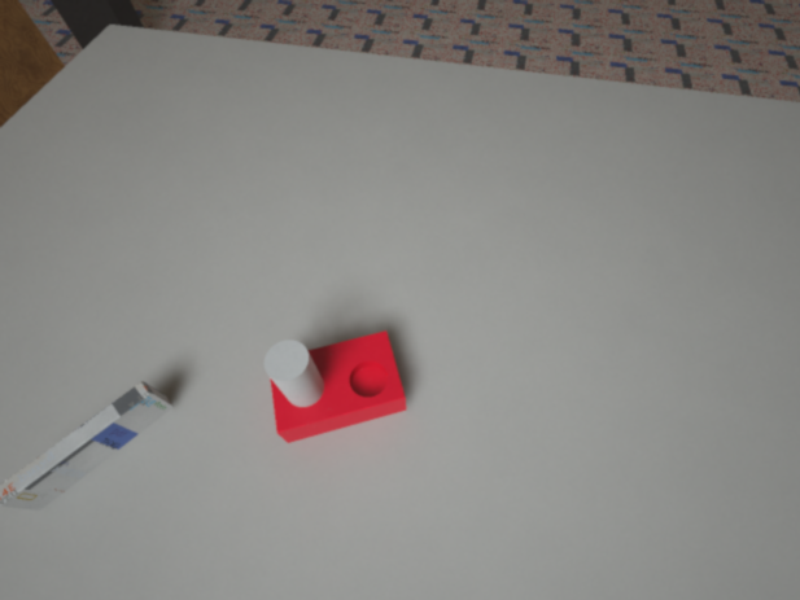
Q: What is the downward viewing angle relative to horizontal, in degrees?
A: 58°
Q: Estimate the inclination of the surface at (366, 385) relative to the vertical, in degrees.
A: 90°
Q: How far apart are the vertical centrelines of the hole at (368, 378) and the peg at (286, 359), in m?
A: 0.037 meters
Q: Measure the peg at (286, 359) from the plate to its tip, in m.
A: 0.041 meters
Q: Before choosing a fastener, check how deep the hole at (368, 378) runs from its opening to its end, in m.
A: 0.009 meters
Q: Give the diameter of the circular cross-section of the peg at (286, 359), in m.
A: 0.022 meters
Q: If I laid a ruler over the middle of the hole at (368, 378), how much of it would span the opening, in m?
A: 0.023 meters
